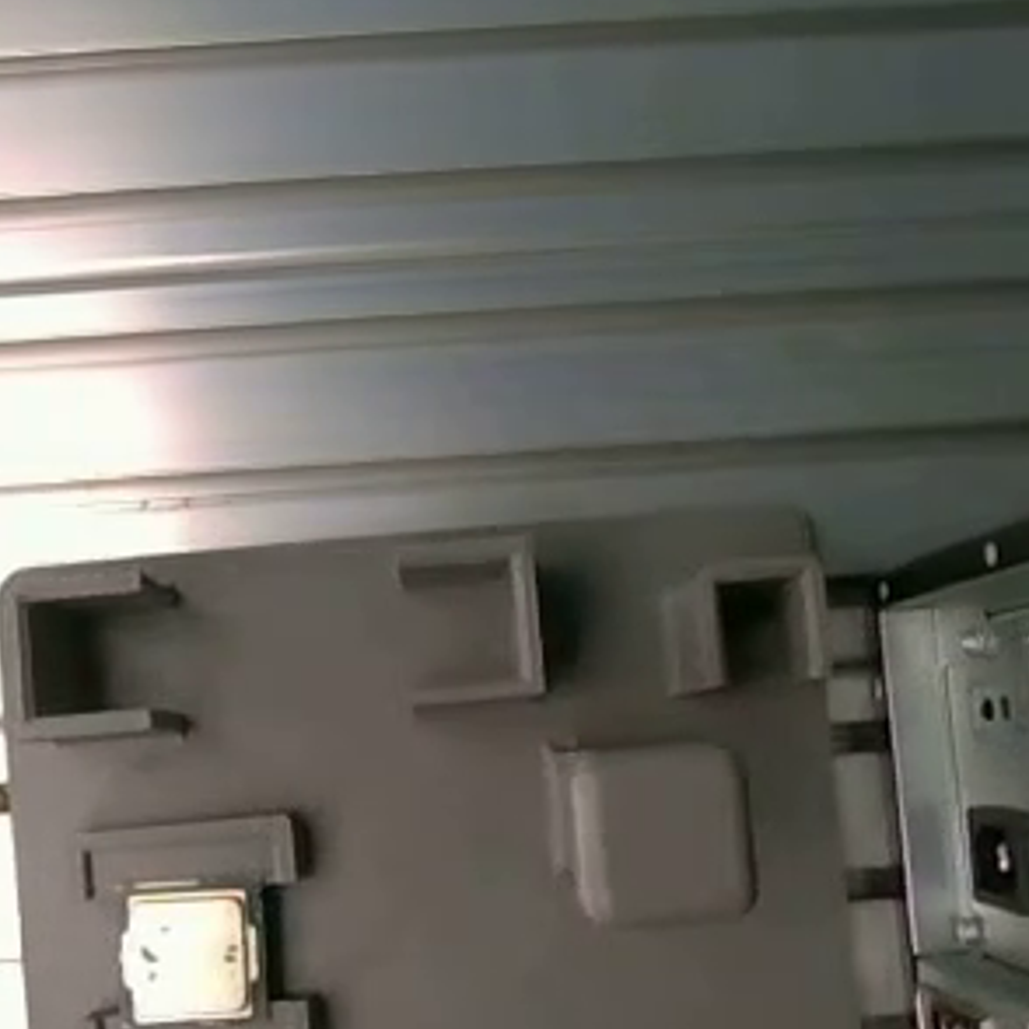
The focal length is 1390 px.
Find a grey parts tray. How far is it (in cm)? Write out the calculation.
Location: (435, 855)
Edges: (25, 978), (842, 913)
Size in the image = sqrt((842 - 25)^2 + (978 - 913)^2) = 820 px
True size ≈ 21.7 cm
Depth = focal length * true size / size in the image = 1390 * 21.7 / 820 = 36.8 cm
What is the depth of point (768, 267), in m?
0.382
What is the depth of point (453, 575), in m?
0.351
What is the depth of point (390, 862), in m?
0.365
